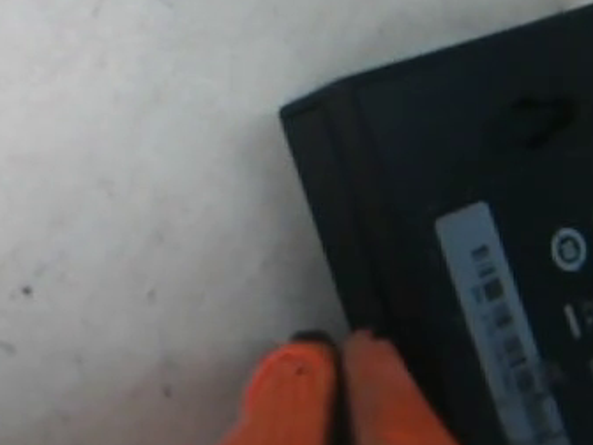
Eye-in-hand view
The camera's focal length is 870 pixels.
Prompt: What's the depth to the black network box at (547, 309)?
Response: 11.3cm

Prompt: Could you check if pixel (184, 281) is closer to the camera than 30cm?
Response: yes

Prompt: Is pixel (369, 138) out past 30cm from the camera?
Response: no

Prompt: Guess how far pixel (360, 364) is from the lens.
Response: 10.6cm

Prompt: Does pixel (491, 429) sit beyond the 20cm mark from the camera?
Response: no

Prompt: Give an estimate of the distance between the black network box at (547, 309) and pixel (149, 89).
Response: 6.2cm

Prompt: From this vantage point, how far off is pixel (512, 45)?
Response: 11.4cm

